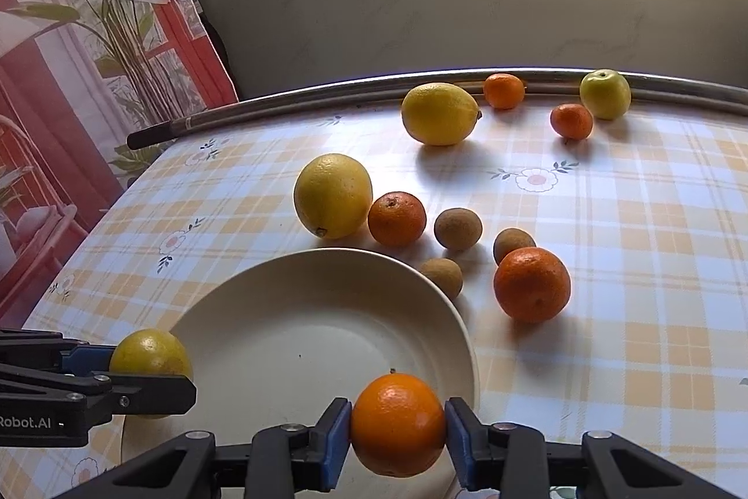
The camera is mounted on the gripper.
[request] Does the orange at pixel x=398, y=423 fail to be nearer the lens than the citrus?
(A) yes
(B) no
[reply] B
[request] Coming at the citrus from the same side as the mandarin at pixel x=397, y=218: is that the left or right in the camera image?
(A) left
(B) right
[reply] B
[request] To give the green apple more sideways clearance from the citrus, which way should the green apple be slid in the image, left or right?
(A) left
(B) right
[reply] B
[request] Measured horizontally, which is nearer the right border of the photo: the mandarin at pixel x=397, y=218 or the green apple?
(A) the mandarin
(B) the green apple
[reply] B
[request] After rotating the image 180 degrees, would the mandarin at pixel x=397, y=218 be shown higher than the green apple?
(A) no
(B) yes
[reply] B
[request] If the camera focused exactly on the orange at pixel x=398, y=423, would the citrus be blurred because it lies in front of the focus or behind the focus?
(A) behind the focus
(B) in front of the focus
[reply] A
